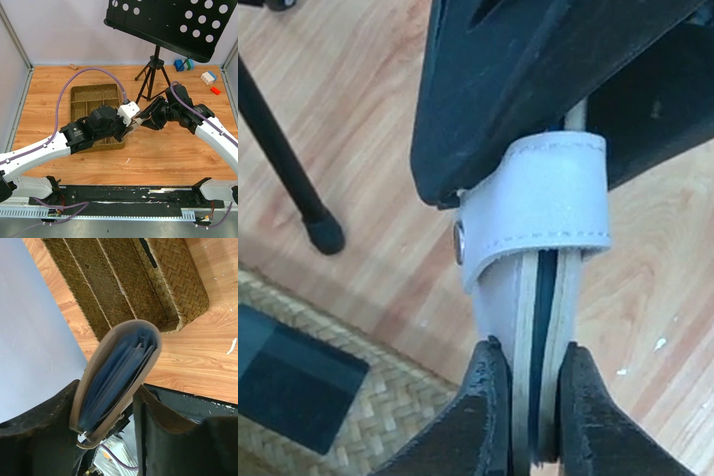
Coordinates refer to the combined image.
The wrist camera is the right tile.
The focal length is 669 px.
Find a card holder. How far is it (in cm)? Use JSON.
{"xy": [547, 213], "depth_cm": 12.2}
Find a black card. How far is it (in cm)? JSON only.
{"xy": [279, 377], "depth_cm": 36.2}
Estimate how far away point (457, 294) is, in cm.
37.2
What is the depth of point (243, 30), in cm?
41.2
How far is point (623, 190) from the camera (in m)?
0.38
